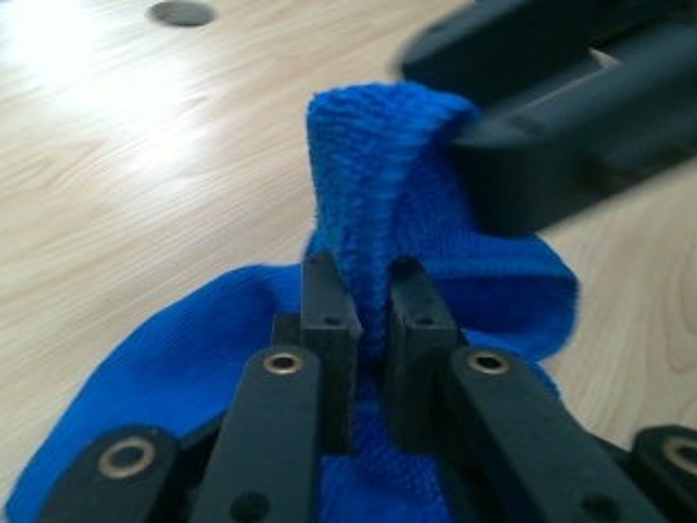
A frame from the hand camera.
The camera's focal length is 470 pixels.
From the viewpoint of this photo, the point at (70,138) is 236 mm away.
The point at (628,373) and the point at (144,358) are 188 mm apart.
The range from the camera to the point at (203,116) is 268 mm.
